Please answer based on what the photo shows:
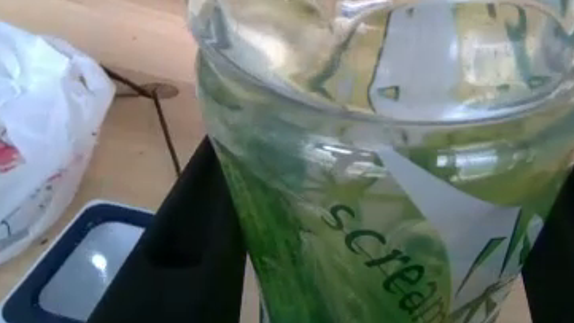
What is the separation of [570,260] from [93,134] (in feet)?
1.413

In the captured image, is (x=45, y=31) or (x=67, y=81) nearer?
(x=67, y=81)

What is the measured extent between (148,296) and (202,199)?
2.3 centimetres

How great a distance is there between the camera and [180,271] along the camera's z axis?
0.271 feet

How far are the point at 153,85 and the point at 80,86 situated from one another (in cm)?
16.6

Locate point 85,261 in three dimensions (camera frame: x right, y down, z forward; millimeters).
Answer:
(-110, 54, 304)

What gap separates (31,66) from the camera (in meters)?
0.525

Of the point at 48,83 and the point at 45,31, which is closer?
the point at 48,83

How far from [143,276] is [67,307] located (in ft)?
0.736

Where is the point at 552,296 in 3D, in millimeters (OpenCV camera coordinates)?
(46, 24, 88)

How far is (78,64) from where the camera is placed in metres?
0.509

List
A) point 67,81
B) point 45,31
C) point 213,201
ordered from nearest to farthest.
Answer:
1. point 213,201
2. point 67,81
3. point 45,31

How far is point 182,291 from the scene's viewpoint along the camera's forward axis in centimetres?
7.9

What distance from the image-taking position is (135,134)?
547 millimetres

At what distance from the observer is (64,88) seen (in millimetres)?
489

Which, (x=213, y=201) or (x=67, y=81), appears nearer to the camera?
(x=213, y=201)

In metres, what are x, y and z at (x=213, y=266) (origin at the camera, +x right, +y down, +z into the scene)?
(-0.011, 0.016, 0.084)

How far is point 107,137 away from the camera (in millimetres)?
536

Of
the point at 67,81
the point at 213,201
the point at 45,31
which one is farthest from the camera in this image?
the point at 45,31

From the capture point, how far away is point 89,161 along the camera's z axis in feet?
1.643

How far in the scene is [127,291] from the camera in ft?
0.259

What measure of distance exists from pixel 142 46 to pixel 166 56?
1.27 inches

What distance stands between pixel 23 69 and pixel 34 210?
0.636 ft
